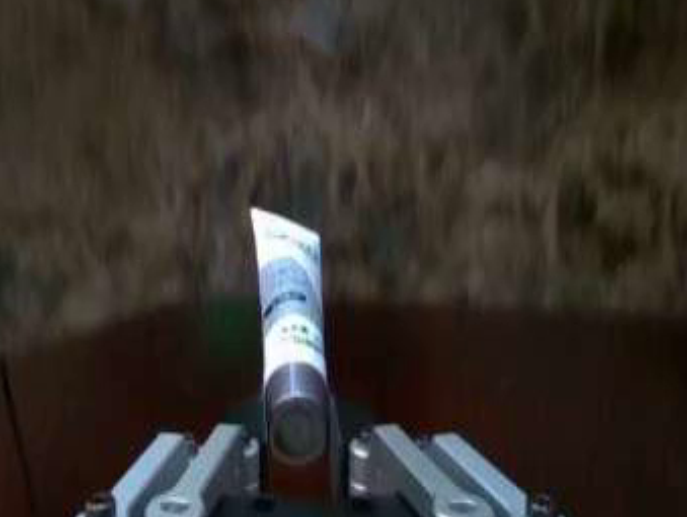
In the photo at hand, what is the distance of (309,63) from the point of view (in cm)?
36.7

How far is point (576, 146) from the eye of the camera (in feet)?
1.257

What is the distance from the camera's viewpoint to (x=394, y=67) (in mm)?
368

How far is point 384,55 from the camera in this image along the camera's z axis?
0.364 m

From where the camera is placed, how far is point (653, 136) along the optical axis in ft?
1.223

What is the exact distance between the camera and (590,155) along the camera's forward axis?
380 millimetres

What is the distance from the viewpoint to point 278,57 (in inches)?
14.36

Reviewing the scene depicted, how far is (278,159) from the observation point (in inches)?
15.48

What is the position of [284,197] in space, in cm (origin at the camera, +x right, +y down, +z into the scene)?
(-3.7, -2.8, 40.0)

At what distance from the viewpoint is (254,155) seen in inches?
15.55
